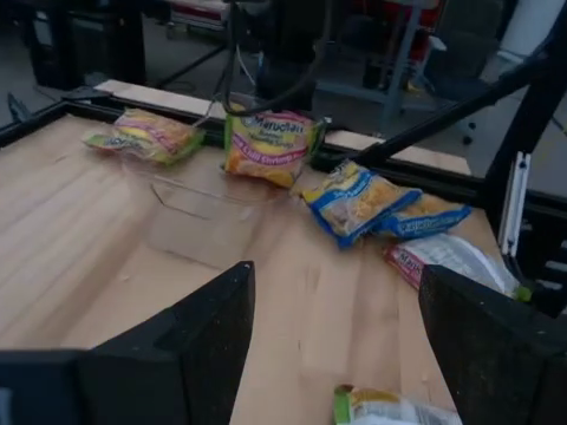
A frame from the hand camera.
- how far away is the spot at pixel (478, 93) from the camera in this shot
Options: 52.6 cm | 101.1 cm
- 52.6 cm
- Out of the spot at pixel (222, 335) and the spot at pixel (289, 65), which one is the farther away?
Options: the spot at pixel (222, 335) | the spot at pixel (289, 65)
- the spot at pixel (289, 65)
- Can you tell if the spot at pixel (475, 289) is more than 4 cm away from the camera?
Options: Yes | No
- Yes
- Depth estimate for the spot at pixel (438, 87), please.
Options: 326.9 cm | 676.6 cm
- 326.9 cm
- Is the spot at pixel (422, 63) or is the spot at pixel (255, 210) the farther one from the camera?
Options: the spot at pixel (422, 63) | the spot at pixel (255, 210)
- the spot at pixel (422, 63)
